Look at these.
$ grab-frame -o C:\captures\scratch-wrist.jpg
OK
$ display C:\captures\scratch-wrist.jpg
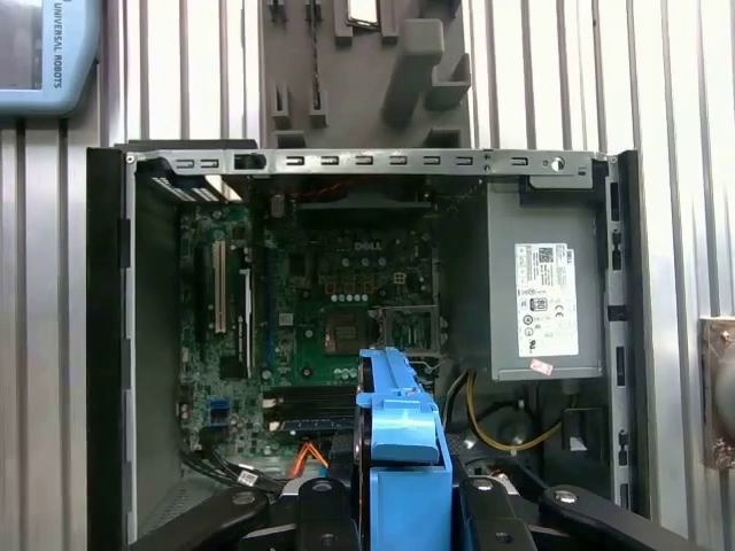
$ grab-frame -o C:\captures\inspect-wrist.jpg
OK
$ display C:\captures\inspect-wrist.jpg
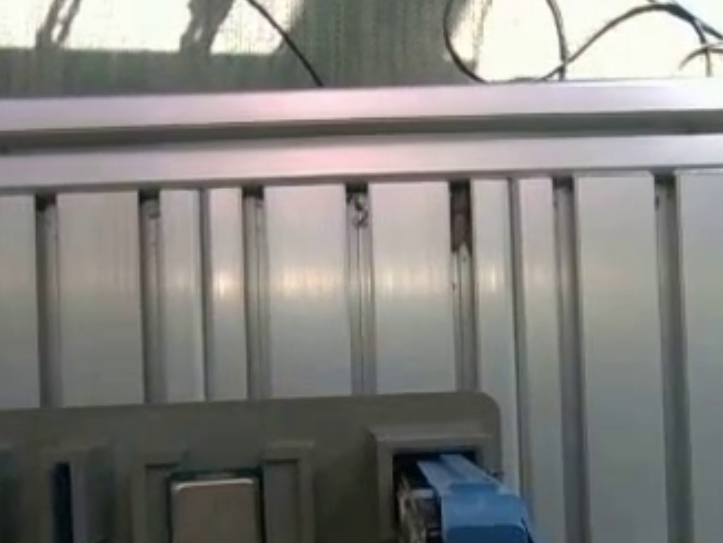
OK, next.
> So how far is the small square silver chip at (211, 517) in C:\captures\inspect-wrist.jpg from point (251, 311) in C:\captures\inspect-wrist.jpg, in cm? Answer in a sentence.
I'd say 8.1 centimeters.
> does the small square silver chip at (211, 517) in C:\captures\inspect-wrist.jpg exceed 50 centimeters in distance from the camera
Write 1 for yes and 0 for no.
0
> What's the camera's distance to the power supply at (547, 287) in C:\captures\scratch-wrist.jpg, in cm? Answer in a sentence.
It's about 31.3 centimeters away.
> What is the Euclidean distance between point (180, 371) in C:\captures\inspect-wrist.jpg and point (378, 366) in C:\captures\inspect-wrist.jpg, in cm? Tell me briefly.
About 7.6 centimeters apart.
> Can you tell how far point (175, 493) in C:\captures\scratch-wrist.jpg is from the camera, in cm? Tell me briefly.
Approximately 39.7 centimeters.
